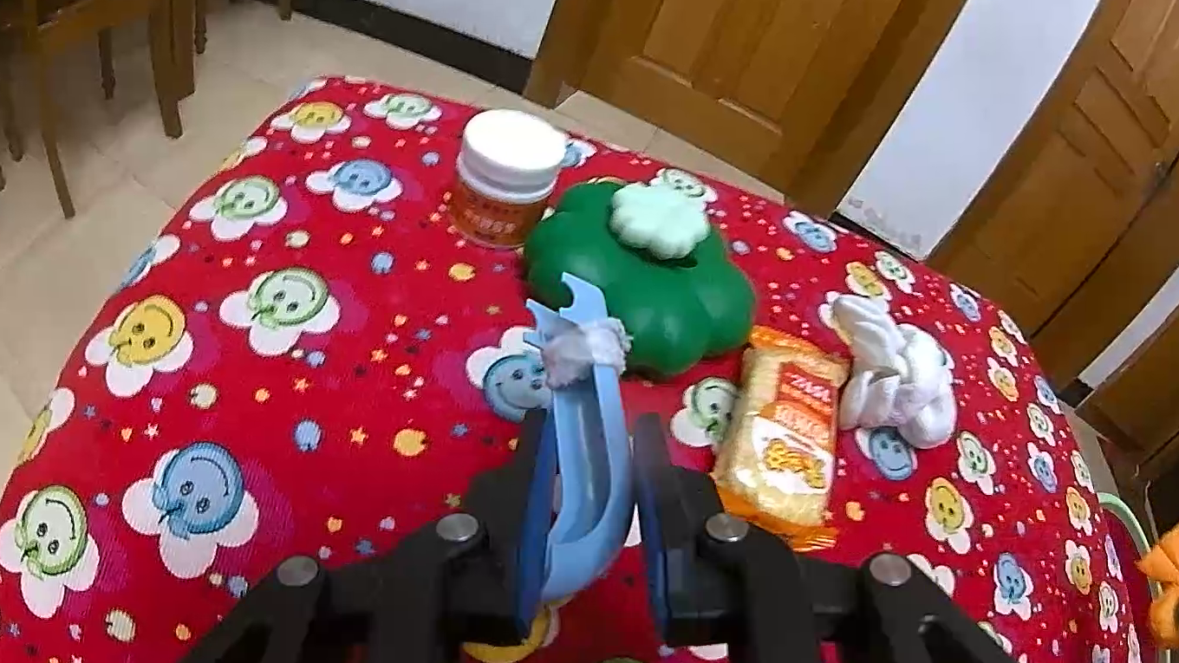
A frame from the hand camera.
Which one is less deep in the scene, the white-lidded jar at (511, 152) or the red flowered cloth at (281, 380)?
the red flowered cloth
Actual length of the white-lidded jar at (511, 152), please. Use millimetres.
55 millimetres
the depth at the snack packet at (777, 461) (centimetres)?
15.5 centimetres
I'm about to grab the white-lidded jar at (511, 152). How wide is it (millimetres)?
37 millimetres
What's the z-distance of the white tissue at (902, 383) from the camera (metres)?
0.192 metres
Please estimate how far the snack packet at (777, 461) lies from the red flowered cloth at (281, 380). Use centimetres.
15.4 centimetres
